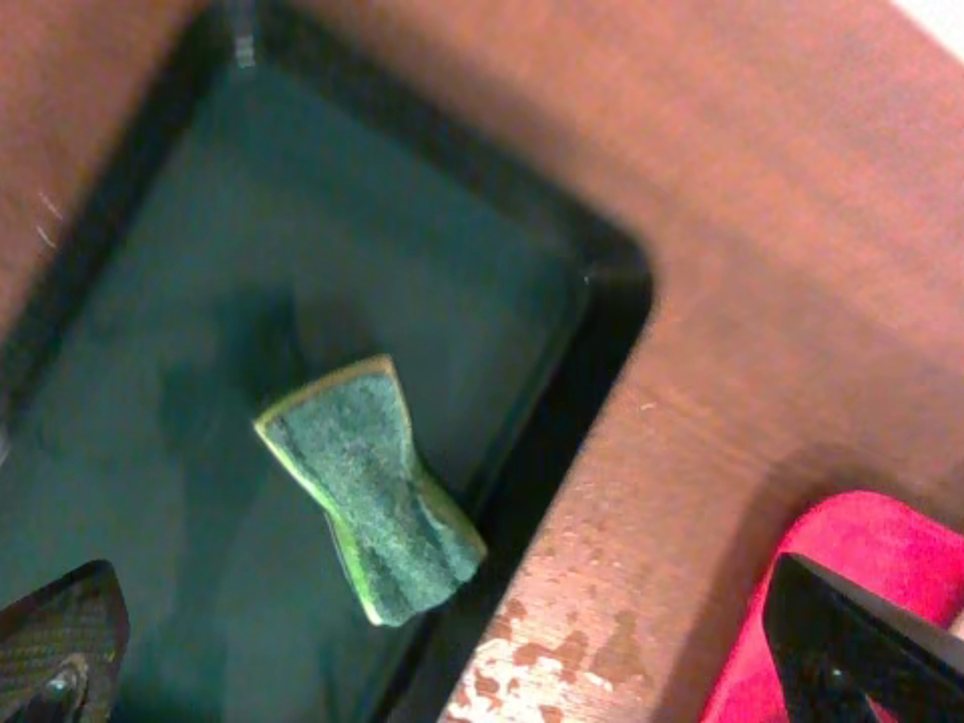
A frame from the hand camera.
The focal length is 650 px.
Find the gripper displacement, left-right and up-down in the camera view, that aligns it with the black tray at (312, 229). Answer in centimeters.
5.3 centimeters left, 0.8 centimeters up.
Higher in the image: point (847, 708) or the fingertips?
The fingertips.
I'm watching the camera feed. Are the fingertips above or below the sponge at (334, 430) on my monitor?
Below.
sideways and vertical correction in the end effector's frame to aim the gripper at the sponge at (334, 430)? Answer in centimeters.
4.0 centimeters left, 5.0 centimeters down.
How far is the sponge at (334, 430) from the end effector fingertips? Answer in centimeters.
About 13.9 centimeters.
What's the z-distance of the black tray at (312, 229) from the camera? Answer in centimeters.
About 24.9 centimeters.
